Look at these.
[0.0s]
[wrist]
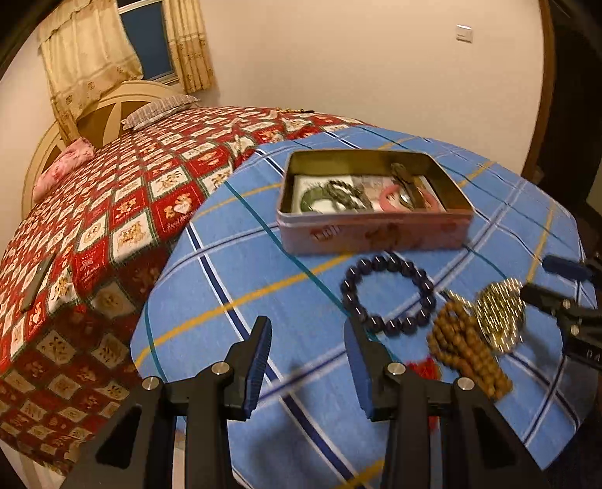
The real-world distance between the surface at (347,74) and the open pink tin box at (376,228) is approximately 156.5 cm.
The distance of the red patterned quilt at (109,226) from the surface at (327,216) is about 39.0 cm.
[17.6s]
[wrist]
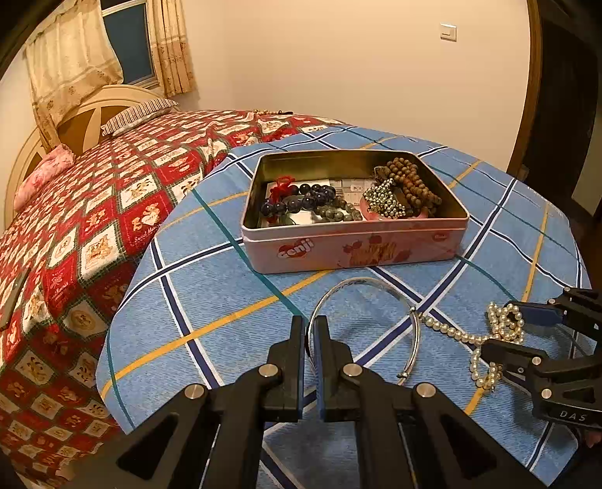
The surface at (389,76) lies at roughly 102.6 cm from the camera.
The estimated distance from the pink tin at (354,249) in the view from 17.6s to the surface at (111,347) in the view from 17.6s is 21.9 cm.
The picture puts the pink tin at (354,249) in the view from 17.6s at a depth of 18.4 cm.
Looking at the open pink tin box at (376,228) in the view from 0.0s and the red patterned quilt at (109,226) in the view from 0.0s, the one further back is the red patterned quilt.
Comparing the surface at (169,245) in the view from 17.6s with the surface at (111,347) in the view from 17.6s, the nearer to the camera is the surface at (111,347) in the view from 17.6s.
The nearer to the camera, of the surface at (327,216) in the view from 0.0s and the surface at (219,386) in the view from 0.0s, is the surface at (219,386) in the view from 0.0s.
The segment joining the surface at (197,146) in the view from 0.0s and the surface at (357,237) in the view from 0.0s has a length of 51.0 cm.
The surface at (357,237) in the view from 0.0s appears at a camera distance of 21.3 cm.
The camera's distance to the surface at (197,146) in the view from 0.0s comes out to 53.2 cm.
